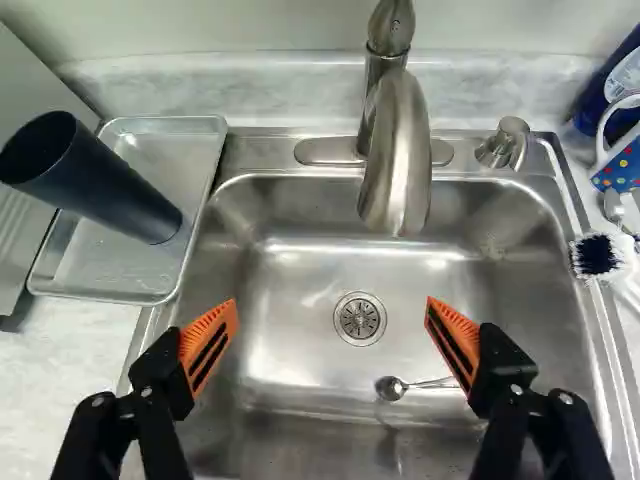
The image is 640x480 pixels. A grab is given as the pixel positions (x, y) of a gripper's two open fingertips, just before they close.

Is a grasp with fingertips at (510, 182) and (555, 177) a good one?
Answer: No

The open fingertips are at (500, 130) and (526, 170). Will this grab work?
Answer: No

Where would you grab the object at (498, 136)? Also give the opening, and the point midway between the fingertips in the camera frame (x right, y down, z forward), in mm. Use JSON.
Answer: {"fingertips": [[478, 133], [532, 136]], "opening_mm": 79, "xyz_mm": [265, -174, 355]}

